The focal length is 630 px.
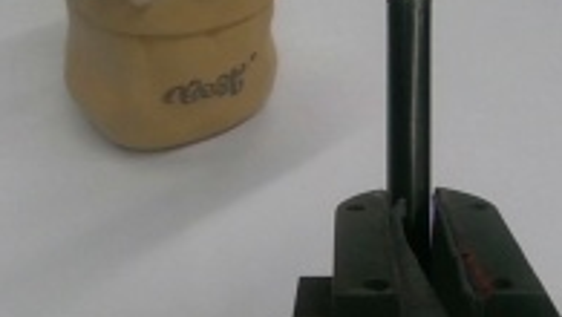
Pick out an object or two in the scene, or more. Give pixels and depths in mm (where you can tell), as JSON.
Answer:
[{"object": "thin black pen", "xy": [407, 85]}, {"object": "cup", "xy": [171, 21], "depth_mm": 217}]

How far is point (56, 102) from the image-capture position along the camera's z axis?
0.911 ft

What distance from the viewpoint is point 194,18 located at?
0.22 metres

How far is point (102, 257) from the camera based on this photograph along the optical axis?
23.0 centimetres

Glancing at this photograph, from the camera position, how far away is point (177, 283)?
22.6 centimetres

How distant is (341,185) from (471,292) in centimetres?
18.3

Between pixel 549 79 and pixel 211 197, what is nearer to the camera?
pixel 211 197

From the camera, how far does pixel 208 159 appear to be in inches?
10.36

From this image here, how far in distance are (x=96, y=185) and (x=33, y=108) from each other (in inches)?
1.98

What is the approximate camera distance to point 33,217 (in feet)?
0.79

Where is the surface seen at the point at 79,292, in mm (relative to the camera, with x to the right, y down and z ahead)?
(-69, 47, 221)

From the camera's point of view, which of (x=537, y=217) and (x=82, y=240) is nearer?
(x=82, y=240)

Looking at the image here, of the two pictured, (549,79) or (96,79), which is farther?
(549,79)

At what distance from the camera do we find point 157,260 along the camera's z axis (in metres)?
0.23

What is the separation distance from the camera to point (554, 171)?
27.7 cm

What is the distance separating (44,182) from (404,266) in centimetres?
19.4

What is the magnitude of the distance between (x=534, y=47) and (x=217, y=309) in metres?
0.23

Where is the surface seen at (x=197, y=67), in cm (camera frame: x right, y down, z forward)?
(-2.9, -3.2, 23.4)
